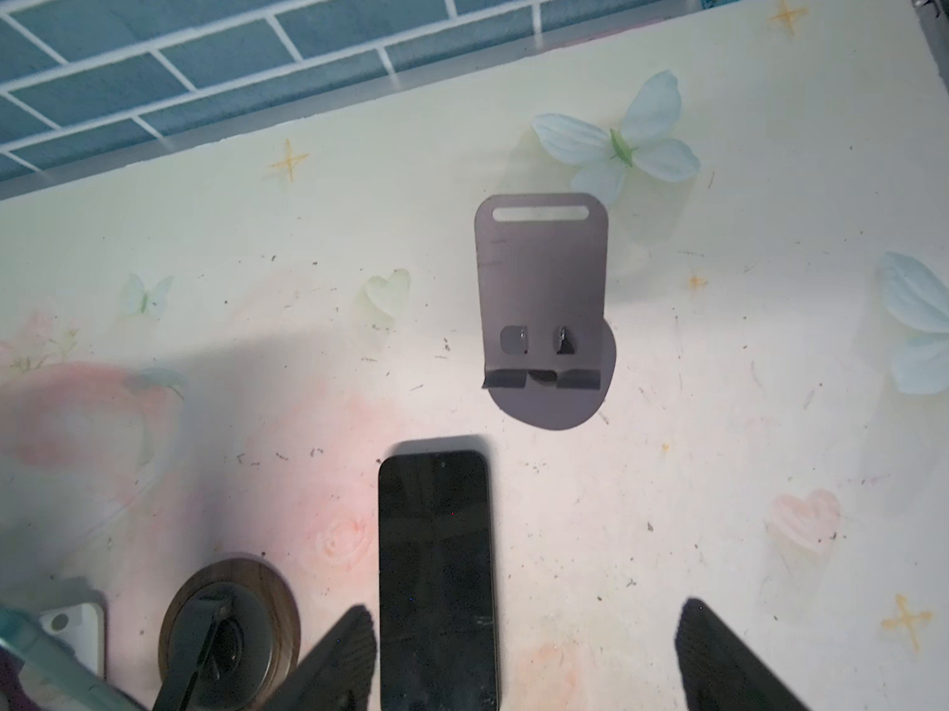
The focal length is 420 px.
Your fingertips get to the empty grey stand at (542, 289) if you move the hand 12 millimeters right, 37 millimeters up and 133 millimeters forward.
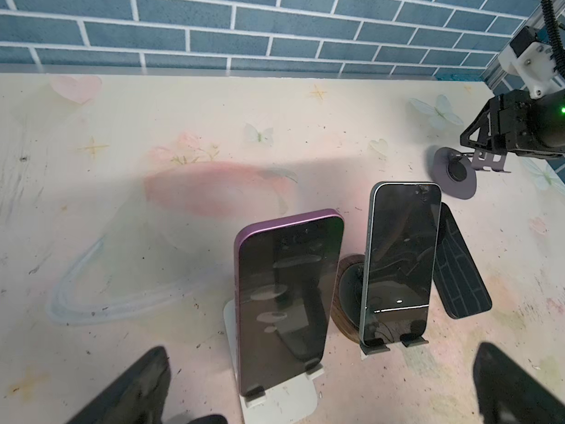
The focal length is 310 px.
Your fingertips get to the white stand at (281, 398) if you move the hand 35 millimeters left, 203 millimeters down and 99 millimeters forward.
